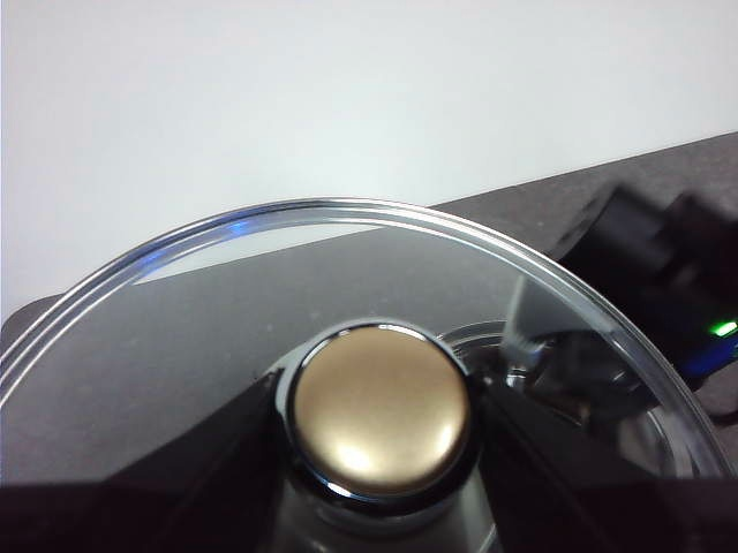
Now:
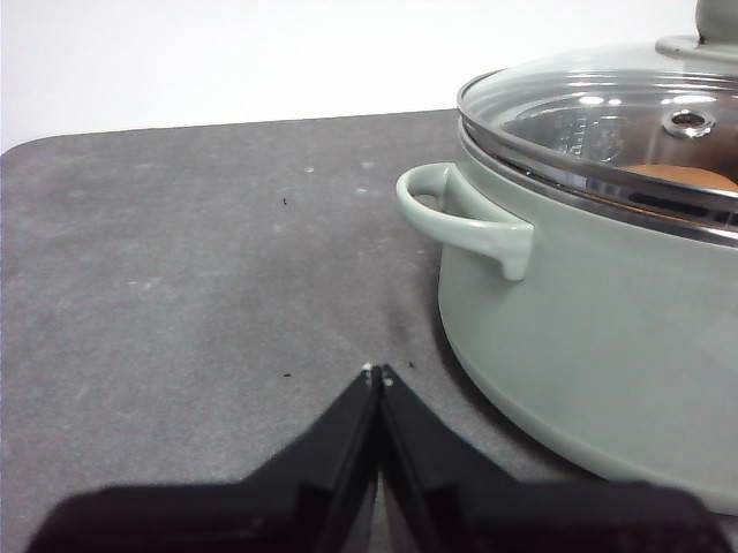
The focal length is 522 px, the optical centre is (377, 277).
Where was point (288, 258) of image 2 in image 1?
hidden
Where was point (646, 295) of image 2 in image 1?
out of view
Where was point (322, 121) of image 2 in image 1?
[276, 262]
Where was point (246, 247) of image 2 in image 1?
hidden
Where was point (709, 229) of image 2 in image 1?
out of view
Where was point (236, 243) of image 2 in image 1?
hidden
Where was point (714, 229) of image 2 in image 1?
out of view
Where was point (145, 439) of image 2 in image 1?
out of view
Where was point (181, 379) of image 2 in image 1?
out of view
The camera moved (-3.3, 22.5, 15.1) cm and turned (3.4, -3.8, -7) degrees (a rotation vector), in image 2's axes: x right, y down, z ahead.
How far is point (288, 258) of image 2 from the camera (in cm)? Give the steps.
In image 1: hidden, so can't triangulate
Estimated depth ≈ 41.2 cm
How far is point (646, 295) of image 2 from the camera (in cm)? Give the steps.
In image 1: out of view, so can't triangulate
Estimated depth ≈ 17.6 cm
